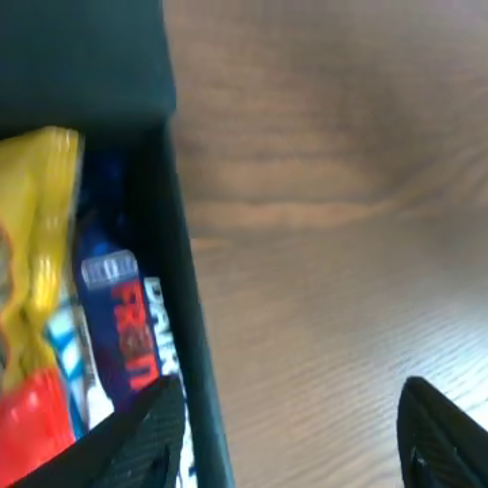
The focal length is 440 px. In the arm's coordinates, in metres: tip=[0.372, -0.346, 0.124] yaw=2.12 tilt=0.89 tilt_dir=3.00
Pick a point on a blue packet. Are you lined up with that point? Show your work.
Blue packet: pixel (122, 338)
Going straight down, the gripper lands at: (104, 359)
Error right in the image ~ -0.015 m, after correcting for the viewing angle (in raw pixels, the point is right of the landing spot)
Error up in the image ~ 0.012 m
Image right, in the arm's axes = (cos(yaw), sin(yaw)) = (cos(2.12), sin(2.12)) = (-0.522, 0.853)
Image up, in the arm's axes = (-sin(yaw), cos(yaw)) = (-0.853, -0.522)
Move = error right * image right + error up * image up = -0.015 * (-0.522, 0.853) + 0.012 * (-0.853, -0.522) = (-0.002, -0.019) m
New position = tip + move = (0.372, -0.346) + (-0.002, -0.019) = (0.370, -0.365) m
Length of the move = sqrt((-0.002)**2 + (-0.019)**2) = 0.019 m
Lined up (within 0.02 m)? 0.019 < 0.02, so yes
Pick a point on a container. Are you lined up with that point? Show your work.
Container: pixel (179, 271)
Going straight down, the gripper lands at: (104, 359)
Error right in the image ~ 0.002 m
Error up in the image ~ 0.034 m
Image right, in the arm's axes = (cos(yaw), sin(yaw)) = (cos(2.12), sin(2.12)) = (-0.522, 0.853)
Image up, in the arm's axes = (-sin(yaw), cos(yaw)) = (-0.853, -0.522)
Move = error right * image right + error up * image up = 0.002 * (-0.522, 0.853) + 0.034 * (-0.853, -0.522) = (-0.030, -0.016) m
New position = tip + move = (0.372, -0.346) + (-0.030, -0.016) = (0.342, -0.362) m
Length of the move = sqrt((-0.030)**2 + (-0.016)**2) = 0.034 m
Lined up (within 0.02 m)? 0.034 >= 0.02, so no
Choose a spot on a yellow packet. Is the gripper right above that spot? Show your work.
Yellow packet: pixel (12, 216)
Going straight down, the gripper lands at: (104, 359)
Error right in the image ~ -0.048 m
Error up in the image ~ 0.046 m
Image right, in the arm's axes = (cos(yaw), sin(yaw)) = (cos(2.12), sin(2.12)) = (-0.522, 0.853)
Image up, in the arm's axes = (-sin(yaw), cos(yaw)) = (-0.853, -0.522)
Move = error right * image right + error up * image up = -0.048 * (-0.522, 0.853) + 0.046 * (-0.853, -0.522) = (-0.014, -0.065) m
New position = tip + move = (0.372, -0.346) + (-0.014, -0.065) = (0.358, -0.411) m
Length of the move = sqrt((-0.014)**2 + (-0.065)**2) = 0.066 m
Lined up (within 0.02 m)? 0.066 >= 0.02, so no
